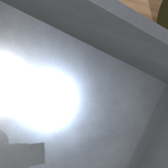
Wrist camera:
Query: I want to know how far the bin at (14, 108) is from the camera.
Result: 147 millimetres.
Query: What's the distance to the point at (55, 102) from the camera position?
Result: 161 millimetres.
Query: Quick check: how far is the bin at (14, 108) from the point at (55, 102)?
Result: 33 millimetres.
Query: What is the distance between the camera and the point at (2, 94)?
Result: 142 millimetres.
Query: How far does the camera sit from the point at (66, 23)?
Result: 140 millimetres.
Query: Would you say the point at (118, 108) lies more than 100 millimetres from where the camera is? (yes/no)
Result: Yes.
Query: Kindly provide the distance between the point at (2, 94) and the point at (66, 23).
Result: 67 millimetres.
